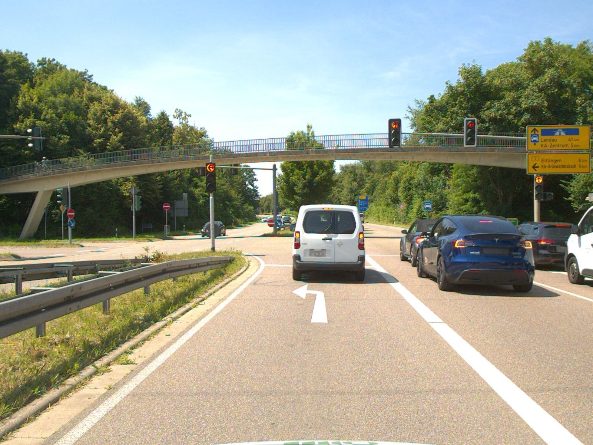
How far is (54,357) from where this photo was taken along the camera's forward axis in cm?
612

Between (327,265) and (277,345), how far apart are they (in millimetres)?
7024

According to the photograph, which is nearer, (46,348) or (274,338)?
(46,348)

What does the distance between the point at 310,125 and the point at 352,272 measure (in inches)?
2124

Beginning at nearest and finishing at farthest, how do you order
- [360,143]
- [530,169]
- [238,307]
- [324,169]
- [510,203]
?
[238,307]
[530,169]
[360,143]
[510,203]
[324,169]

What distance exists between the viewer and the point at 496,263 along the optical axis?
473 inches

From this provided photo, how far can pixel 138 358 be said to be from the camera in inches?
253

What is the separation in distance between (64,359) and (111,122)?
214ft

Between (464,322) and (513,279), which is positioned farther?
(513,279)

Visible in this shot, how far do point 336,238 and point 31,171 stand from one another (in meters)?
51.0

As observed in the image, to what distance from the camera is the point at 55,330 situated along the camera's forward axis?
7331mm

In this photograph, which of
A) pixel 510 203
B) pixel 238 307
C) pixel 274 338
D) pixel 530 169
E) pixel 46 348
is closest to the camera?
pixel 46 348

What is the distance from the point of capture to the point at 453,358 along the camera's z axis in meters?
6.54

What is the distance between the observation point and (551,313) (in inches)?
389

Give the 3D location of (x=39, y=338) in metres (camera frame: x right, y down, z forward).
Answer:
(-2.84, 1.22, 6.65)

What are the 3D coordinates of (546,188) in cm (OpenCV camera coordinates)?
(2400, -307, 5746)

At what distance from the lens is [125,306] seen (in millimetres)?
9452

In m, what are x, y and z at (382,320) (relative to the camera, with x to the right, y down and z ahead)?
(1.30, 1.40, 8.99)

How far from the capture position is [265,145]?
46.4 meters

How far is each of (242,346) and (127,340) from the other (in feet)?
4.50

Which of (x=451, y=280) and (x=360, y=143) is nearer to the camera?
(x=451, y=280)

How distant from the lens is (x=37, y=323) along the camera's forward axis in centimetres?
580

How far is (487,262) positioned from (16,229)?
54.7 metres
